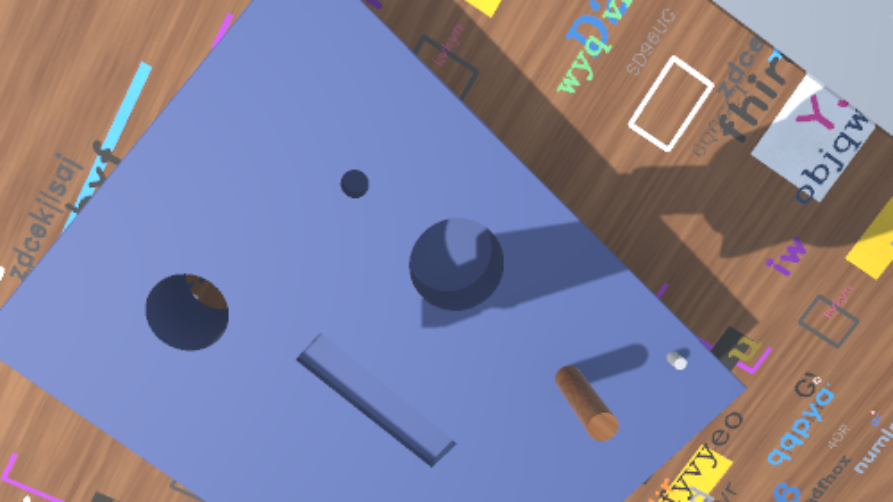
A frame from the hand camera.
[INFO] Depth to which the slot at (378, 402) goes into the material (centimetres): 0.5
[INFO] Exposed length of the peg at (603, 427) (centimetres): 3.6
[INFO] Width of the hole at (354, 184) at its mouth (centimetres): 0.9
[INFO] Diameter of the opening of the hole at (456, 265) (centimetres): 3.2
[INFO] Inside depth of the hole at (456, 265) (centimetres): 2.4
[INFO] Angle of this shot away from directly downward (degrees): 14
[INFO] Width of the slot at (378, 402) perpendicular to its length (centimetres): 1.3
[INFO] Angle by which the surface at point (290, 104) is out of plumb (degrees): 90
